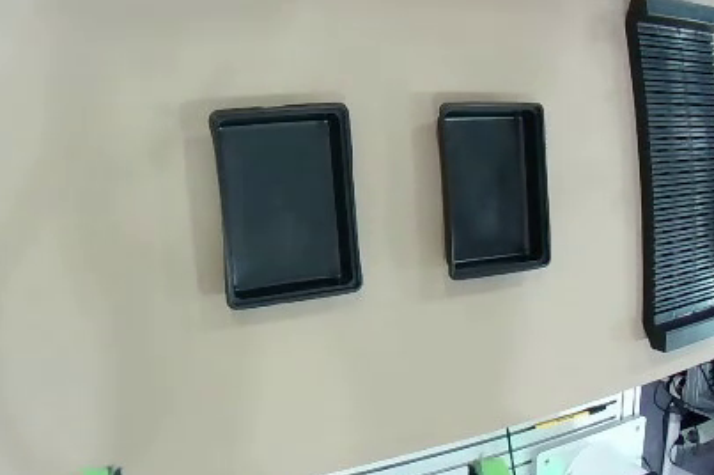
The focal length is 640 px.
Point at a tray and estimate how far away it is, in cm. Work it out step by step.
Pixel: (286, 185)
Edges: (278, 106), (295, 301)
Size in the image = √((295 − 278)² + (301 − 106)²) = 196 px
Actual size ≈ 19.1 cm
Distance from the camera = focal length × actual size / size in the image = 640 × 19.1 / 196 = 62.4 cm
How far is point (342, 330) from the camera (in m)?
0.68
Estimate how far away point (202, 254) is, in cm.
62.4
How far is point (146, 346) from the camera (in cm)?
62.3
